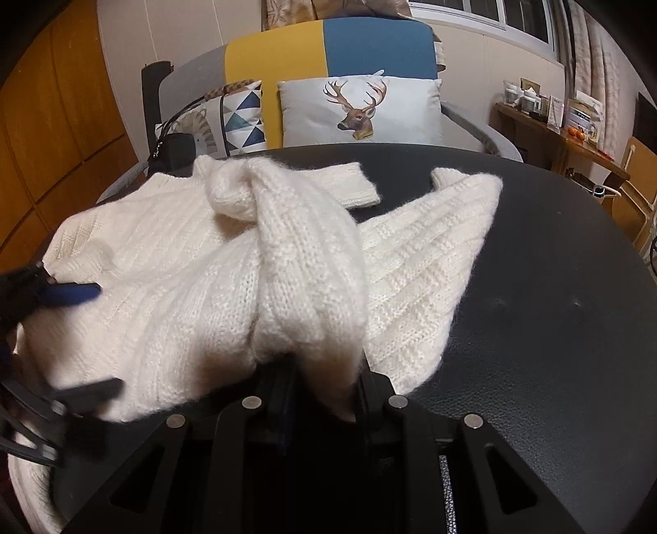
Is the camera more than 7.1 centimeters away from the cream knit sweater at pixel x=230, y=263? yes
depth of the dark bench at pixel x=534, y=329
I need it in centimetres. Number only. 12.4
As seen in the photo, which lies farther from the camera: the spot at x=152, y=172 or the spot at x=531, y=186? spot at x=152, y=172
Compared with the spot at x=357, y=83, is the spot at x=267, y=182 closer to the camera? yes
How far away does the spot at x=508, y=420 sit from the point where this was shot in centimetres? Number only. 9.4
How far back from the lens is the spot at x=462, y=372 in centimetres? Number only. 11.8
